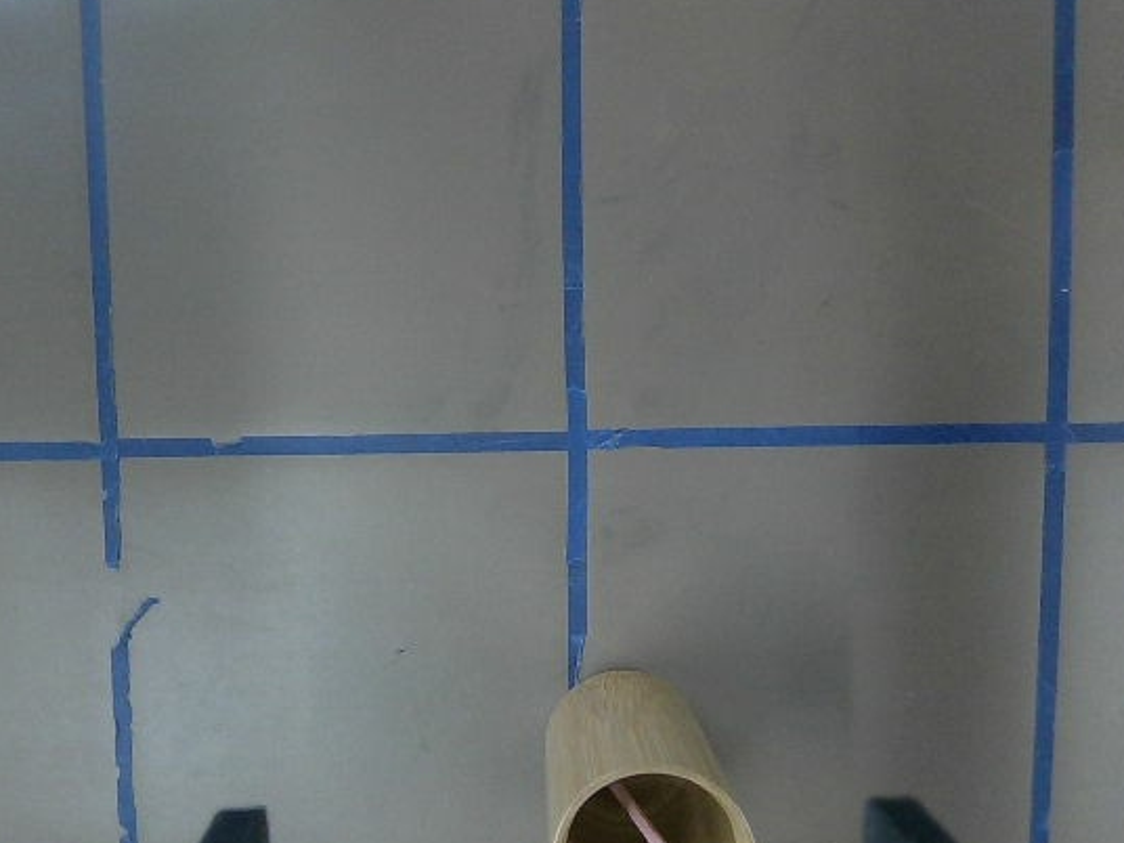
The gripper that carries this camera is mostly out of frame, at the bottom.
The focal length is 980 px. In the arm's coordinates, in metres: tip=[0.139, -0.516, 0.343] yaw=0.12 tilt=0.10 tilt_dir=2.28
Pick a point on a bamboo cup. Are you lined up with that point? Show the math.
Bamboo cup: pixel (625, 728)
Where the gripper would land: (554, 566)
Offset right in the image: about 0.029 m
Offset up in the image: about -0.060 m
Image right, in the arm's axes = (cos(yaw), sin(yaw)) = (cos(0.12), sin(0.12)) = (0.993, 0.120)
Image up, in the arm's axes = (-sin(yaw), cos(yaw)) = (-0.120, 0.993)
Move = offset right * image right + offset up * image up = 0.029 * (0.993, 0.120) + (-0.060) * (-0.120, 0.993) = (0.036, -0.056) m
Goal = tip + move = (0.139, -0.516) + (0.036, -0.056) = (0.175, -0.572) m
Distance to move = sqrt(0.036^2 + (-0.056)^2) = 0.067 m
Lined up (within 0.02 m)? 0.067 >= 0.02, so no
